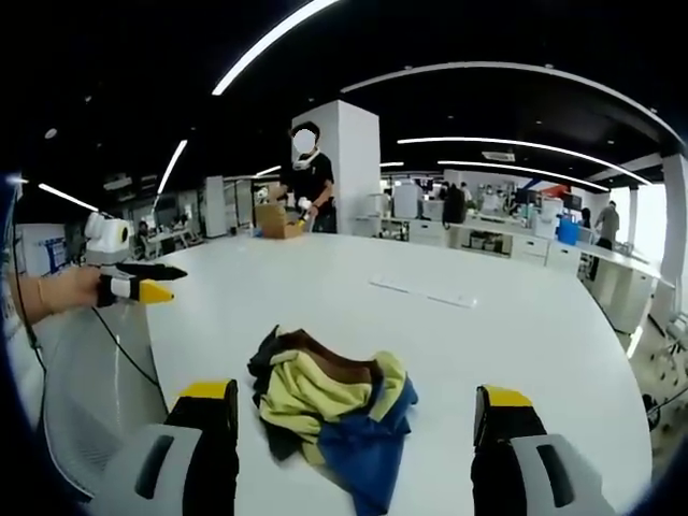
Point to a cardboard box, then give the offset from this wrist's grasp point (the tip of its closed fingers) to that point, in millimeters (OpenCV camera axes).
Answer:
[276, 220], offset (-501, -428, 1243)

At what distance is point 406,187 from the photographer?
244.3 cm

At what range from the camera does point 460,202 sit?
2.142 metres

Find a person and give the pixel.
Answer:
(310, 177)

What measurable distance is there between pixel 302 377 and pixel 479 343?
308mm

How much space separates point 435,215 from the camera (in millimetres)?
2347

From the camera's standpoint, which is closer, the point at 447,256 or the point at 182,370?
the point at 182,370

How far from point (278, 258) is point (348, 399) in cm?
81.4

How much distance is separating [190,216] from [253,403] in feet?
19.775

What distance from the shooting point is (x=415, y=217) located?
2496mm

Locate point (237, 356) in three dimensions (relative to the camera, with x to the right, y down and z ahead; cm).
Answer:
(-19.5, 13.0, 33.3)

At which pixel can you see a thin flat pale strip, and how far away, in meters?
(425, 290), 0.586 meters

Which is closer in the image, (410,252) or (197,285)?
(197,285)

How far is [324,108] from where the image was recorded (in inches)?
106.54

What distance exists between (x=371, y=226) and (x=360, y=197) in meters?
0.544

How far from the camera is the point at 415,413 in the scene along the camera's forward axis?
9.24 inches

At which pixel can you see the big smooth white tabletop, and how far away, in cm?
(516, 333), 36.0 cm

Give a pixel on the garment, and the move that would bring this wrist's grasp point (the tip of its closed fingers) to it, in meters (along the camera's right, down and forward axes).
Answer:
(331,403), offset (-0.034, 0.074, 0.084)

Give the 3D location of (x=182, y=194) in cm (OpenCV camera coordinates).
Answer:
(-421.5, -209.9, 416.7)

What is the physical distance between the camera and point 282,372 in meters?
0.250

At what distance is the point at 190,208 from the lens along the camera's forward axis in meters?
4.449

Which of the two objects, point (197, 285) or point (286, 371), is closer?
point (286, 371)
